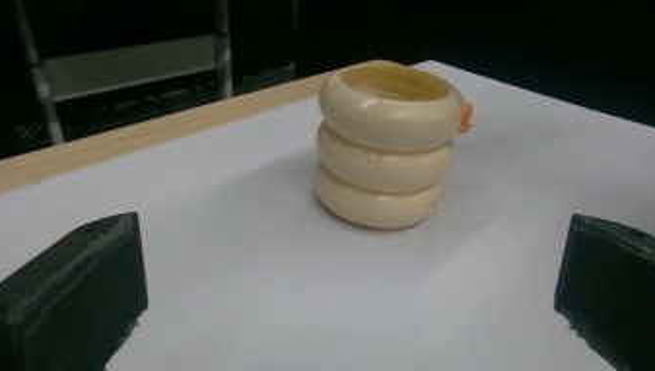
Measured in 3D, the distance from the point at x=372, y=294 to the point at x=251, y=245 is 9.0 cm.
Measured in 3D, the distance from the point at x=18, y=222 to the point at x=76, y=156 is 12.8 cm.
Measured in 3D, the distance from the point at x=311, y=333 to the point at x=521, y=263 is 16.6 cm.
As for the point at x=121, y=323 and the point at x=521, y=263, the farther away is the point at x=521, y=263.
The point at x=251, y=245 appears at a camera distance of 29.2 cm.
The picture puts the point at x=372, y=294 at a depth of 26.4 cm.
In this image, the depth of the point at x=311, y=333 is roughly 23.5 cm.
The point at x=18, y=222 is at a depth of 28.7 cm.
